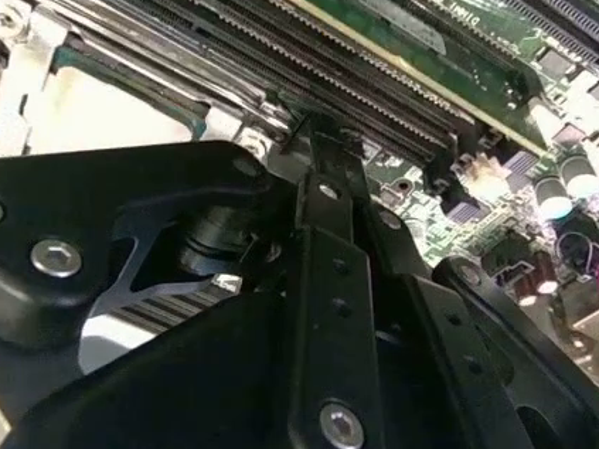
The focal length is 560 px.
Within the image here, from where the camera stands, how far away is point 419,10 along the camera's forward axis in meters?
0.127

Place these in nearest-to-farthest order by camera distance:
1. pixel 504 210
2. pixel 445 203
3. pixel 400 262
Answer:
pixel 400 262, pixel 445 203, pixel 504 210

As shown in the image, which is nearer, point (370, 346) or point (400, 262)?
point (370, 346)

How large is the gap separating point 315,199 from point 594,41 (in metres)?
0.070

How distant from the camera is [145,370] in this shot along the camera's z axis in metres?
0.069

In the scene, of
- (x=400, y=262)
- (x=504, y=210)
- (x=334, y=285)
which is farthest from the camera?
(x=504, y=210)

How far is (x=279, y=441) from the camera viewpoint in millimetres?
65

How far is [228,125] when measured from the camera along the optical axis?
151 millimetres

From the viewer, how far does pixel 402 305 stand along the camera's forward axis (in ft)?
0.335

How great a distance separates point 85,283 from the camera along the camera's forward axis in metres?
0.072

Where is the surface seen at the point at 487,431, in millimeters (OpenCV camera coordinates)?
(24, 27, 75)

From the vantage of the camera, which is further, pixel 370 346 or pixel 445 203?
pixel 445 203

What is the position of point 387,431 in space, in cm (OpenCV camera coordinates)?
(1.2, 2.8, 7.8)

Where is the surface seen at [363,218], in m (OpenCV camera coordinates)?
(0.014, -0.001, 0.128)

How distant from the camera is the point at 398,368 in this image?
3.58 inches

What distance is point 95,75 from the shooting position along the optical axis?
142 millimetres

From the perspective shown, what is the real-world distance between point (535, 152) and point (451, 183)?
0.030 metres

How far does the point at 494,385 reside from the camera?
8.5 cm

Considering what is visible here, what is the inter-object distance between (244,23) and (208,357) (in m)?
0.087

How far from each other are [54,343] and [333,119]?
0.340 ft

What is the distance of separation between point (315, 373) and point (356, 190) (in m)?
0.074

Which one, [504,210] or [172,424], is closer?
[172,424]

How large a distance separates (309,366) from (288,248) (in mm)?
33
